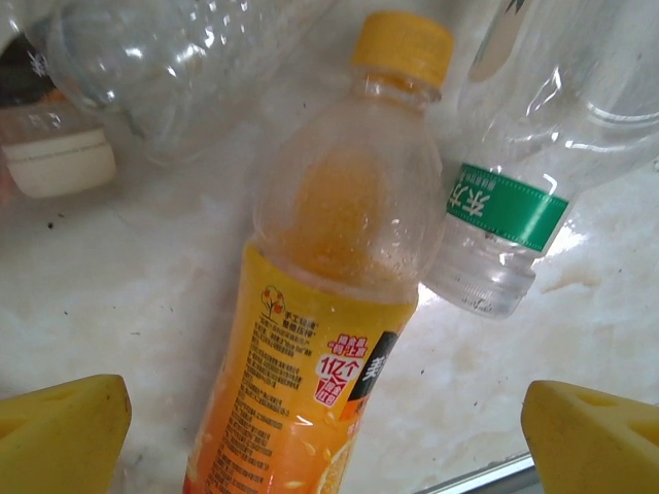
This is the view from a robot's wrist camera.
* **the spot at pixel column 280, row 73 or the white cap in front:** white cap
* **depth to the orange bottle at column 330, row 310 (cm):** 11.7
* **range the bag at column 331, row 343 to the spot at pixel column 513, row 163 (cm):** not found
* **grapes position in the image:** not in view
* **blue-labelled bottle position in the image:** not in view
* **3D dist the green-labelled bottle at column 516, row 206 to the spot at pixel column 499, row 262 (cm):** 2.0
